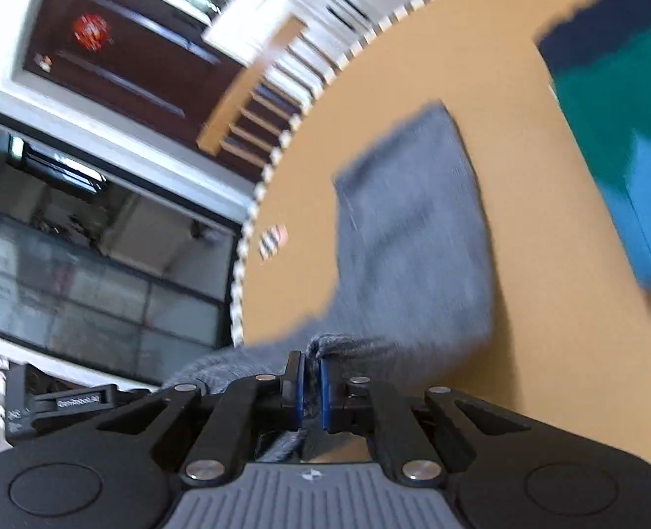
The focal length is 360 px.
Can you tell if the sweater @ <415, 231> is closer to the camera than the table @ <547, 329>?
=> no
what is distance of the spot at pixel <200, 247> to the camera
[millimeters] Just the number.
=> 2954
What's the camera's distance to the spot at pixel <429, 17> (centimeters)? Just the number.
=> 57.0
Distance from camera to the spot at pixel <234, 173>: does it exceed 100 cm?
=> yes
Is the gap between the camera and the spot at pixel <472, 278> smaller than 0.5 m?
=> yes
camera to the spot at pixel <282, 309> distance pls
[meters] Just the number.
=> 0.569
